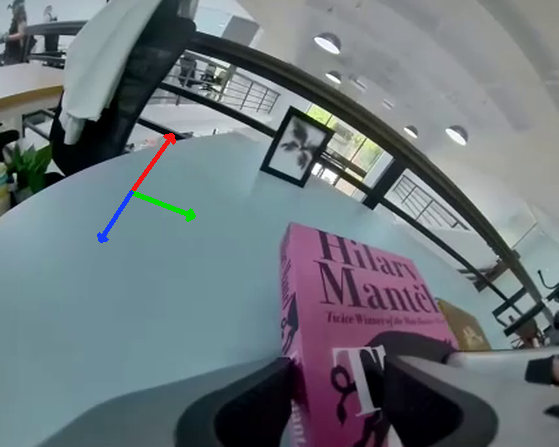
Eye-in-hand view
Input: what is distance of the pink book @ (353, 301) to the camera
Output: Approximately 12 cm.
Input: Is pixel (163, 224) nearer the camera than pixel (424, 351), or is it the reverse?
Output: Pixel (424, 351).
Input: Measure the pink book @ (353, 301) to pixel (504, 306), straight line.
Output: Approximately 172 cm.
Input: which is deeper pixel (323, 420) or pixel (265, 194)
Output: Pixel (265, 194).
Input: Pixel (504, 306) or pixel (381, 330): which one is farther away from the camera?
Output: Pixel (504, 306).
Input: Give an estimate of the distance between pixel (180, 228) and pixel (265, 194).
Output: Approximately 18 cm.
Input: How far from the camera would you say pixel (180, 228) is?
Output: Approximately 22 cm.
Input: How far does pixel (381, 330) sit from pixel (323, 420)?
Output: Approximately 7 cm.
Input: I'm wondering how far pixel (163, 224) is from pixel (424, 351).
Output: Approximately 28 cm.
